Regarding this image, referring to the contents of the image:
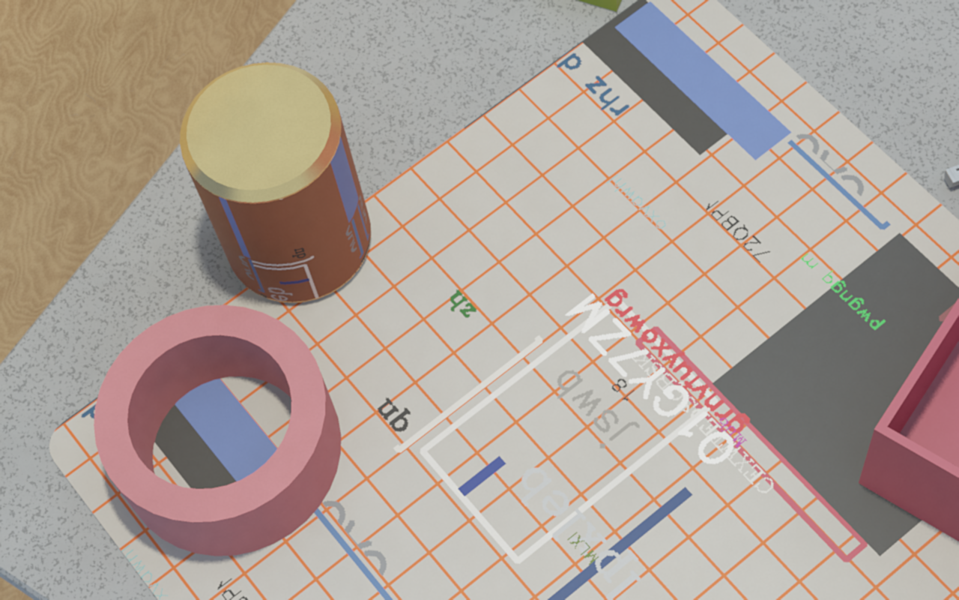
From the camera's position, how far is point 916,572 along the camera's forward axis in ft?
2.70

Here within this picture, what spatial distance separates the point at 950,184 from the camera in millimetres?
903

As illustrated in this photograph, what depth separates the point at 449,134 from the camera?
37.27 inches

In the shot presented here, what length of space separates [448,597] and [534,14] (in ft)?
1.06

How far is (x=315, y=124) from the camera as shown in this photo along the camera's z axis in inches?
32.45

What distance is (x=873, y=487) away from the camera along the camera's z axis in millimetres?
838

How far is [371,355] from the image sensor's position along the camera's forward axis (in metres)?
0.89

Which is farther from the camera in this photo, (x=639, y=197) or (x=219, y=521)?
(x=639, y=197)

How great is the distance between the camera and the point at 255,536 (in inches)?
33.02

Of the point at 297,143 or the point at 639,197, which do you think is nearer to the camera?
the point at 297,143

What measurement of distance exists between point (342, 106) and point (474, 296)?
135mm

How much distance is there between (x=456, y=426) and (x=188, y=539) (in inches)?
5.38

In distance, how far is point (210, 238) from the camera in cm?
93.1

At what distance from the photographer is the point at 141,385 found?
33.45 inches

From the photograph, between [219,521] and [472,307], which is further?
[472,307]

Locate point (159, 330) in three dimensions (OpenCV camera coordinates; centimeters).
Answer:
(-14.9, 1.4, 85.5)

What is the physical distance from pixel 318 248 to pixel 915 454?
29.0 centimetres

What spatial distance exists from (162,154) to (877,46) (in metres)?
0.58

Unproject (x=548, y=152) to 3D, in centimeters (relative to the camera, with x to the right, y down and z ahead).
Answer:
(3.5, -7.5, 93.5)

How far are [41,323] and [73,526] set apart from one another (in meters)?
0.11

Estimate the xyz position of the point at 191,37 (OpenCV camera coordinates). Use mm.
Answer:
(-202, -184, 1282)
